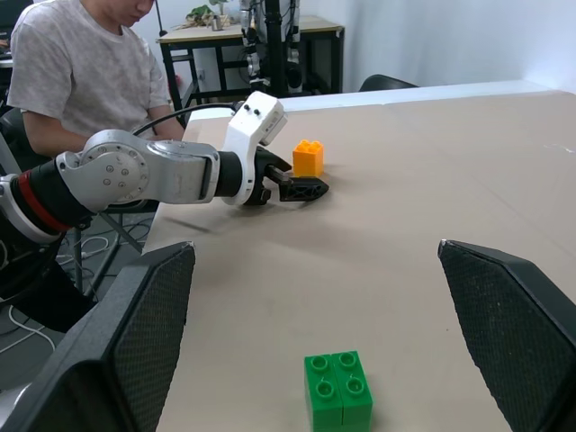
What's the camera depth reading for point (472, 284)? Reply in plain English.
Point (472, 284) sits about 8.4 cm away.

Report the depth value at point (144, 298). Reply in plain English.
Roughly 6.8 cm from the viewpoint.

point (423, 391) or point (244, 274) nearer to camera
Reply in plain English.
The closer one is point (423, 391).

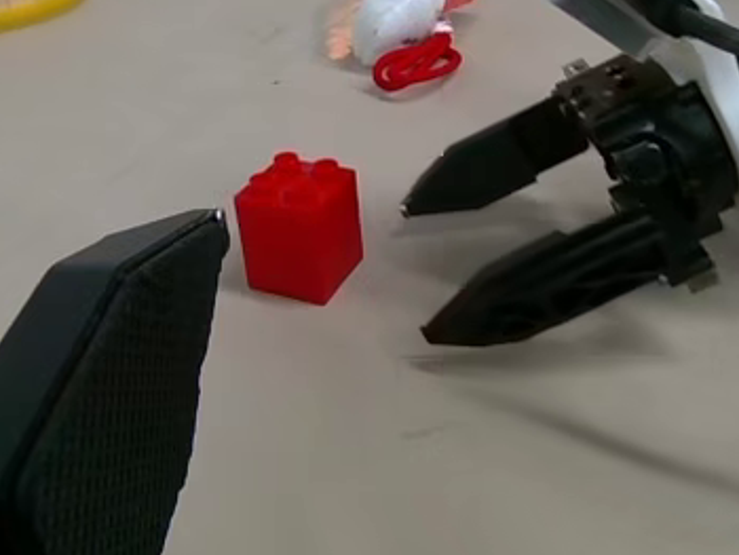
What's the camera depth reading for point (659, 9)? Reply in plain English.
Point (659, 9) sits about 20.0 cm away.

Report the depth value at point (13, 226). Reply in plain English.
Roughly 34.6 cm from the viewpoint.

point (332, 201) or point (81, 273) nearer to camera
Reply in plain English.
The closer one is point (81, 273).

